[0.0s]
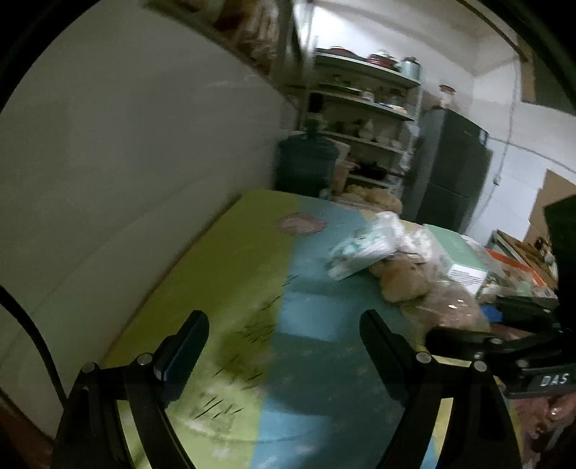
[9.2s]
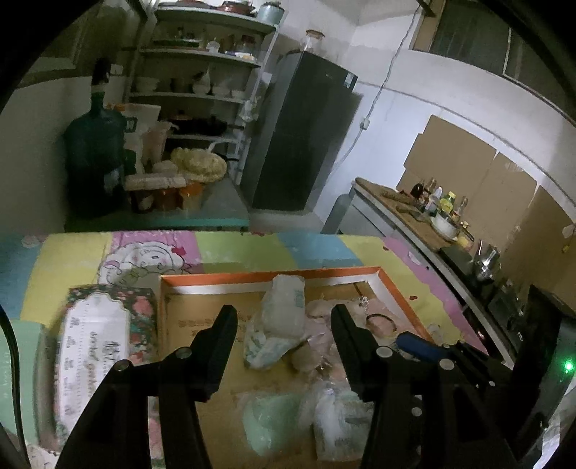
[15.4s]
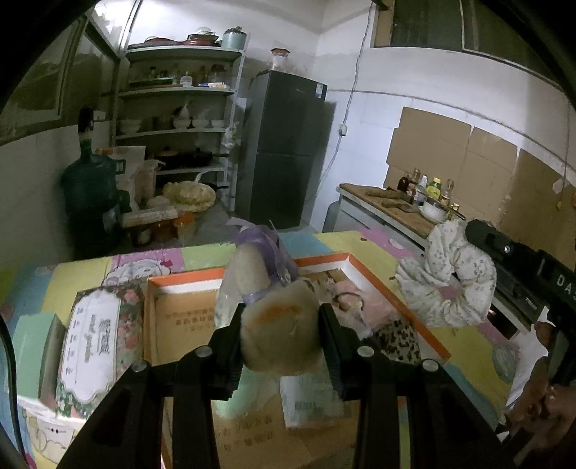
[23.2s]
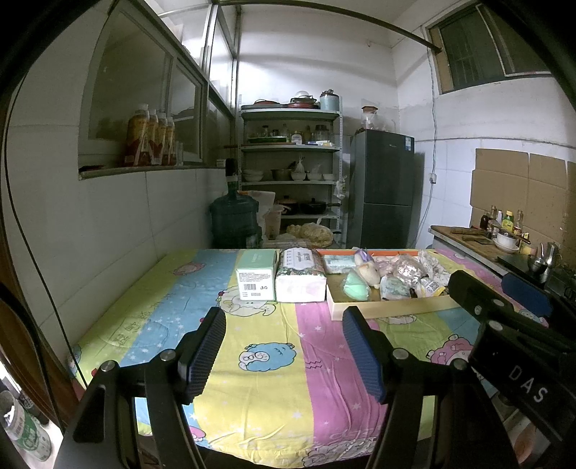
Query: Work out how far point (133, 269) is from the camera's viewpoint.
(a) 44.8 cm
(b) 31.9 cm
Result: a
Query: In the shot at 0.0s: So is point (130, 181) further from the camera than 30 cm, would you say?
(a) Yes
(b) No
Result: b
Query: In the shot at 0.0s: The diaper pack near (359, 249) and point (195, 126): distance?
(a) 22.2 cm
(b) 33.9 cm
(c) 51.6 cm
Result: a
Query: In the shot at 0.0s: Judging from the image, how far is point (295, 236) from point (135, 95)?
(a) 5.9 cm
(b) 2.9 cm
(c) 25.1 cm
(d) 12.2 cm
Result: c
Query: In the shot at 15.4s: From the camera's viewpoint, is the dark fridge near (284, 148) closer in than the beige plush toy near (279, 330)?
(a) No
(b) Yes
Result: a
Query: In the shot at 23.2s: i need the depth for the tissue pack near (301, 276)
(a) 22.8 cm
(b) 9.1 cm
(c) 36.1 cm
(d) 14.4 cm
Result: c
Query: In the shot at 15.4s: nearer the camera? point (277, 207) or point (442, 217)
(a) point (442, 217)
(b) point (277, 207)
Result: a
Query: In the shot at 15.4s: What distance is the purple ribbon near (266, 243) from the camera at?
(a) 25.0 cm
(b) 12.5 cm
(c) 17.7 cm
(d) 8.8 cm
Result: b
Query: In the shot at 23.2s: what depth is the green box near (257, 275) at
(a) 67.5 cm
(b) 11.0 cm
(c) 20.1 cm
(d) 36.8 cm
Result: d
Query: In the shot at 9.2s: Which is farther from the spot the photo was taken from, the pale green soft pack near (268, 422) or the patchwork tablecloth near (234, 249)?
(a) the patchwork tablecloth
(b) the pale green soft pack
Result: a
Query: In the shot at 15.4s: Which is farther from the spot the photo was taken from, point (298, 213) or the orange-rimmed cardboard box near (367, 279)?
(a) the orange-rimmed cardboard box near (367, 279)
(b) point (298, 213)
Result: b
